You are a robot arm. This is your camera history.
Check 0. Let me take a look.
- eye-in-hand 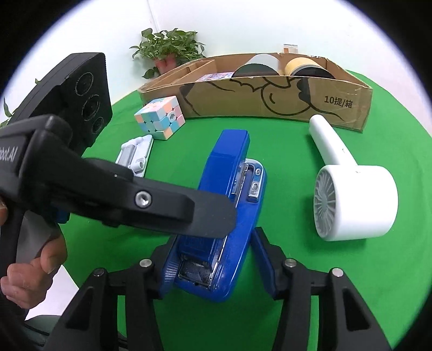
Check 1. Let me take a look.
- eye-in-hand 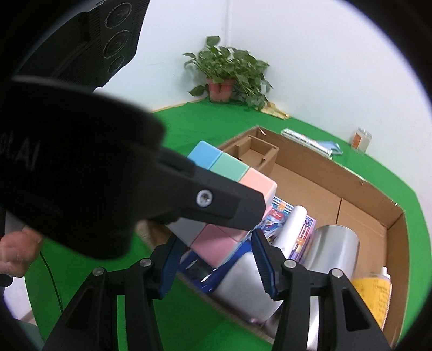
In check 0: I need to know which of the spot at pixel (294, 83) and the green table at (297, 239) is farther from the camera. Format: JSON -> {"estimate": "spot at pixel (294, 83)"}
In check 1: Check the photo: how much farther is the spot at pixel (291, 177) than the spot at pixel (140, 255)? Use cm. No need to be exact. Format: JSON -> {"estimate_cm": 11}
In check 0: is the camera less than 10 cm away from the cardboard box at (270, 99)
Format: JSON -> {"estimate": false}
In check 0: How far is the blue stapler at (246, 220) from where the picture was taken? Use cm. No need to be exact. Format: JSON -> {"estimate_cm": 11}
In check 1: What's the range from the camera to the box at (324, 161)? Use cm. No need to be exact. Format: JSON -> {"estimate_cm": 28}
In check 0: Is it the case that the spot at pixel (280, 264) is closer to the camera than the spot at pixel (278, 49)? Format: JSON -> {"estimate": true}
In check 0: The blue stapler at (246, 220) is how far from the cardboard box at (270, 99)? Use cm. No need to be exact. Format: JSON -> {"estimate_cm": 16}
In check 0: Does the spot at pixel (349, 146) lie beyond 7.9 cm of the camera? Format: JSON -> {"estimate": true}
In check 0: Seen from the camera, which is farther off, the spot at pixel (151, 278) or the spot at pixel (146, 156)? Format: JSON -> {"estimate": "spot at pixel (146, 156)"}
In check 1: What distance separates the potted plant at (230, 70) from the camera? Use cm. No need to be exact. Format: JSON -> {"estimate_cm": 56}
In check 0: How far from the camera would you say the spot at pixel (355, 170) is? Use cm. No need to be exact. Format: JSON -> {"estimate_cm": 8}
